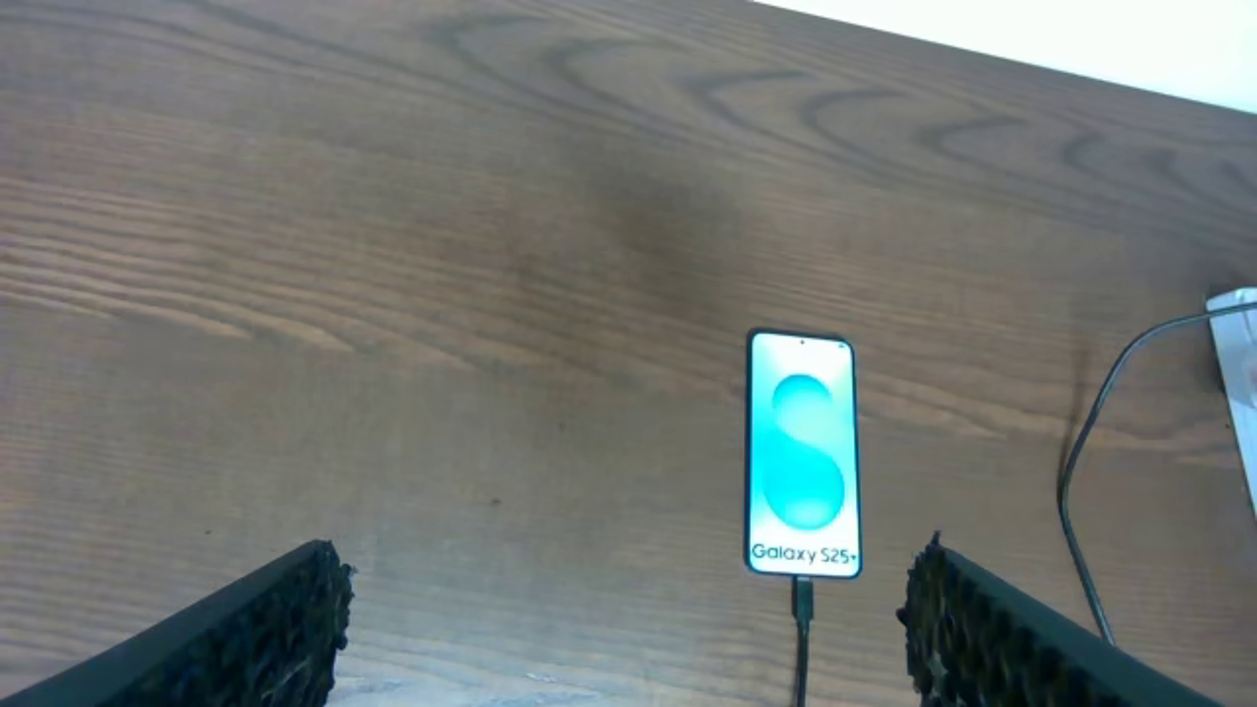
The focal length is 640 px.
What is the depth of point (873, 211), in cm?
49.1
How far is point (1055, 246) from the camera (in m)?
0.513
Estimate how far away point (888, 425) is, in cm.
43.9
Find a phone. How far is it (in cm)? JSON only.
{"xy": [806, 541], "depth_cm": 39.9}
